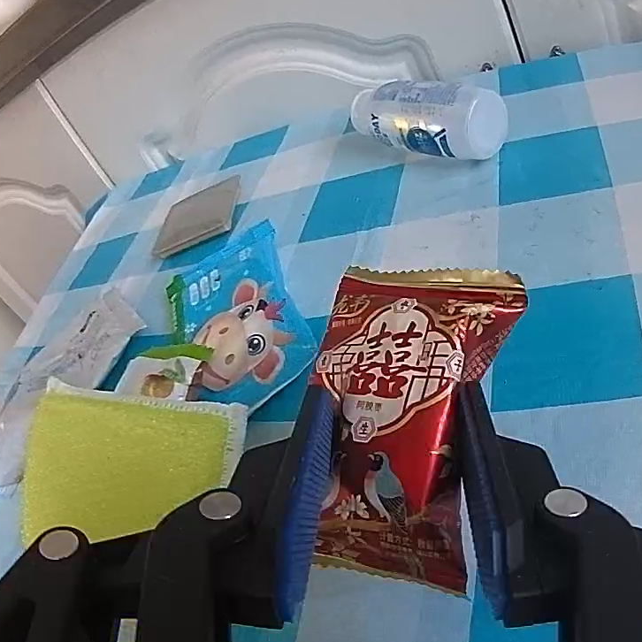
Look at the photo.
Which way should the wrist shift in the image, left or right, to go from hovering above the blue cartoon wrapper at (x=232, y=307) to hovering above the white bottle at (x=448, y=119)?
right
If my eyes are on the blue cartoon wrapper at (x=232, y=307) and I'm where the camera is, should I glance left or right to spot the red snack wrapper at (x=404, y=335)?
right
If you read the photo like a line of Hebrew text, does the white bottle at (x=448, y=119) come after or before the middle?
before
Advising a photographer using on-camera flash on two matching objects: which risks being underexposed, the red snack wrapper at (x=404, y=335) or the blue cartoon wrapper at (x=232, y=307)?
the blue cartoon wrapper
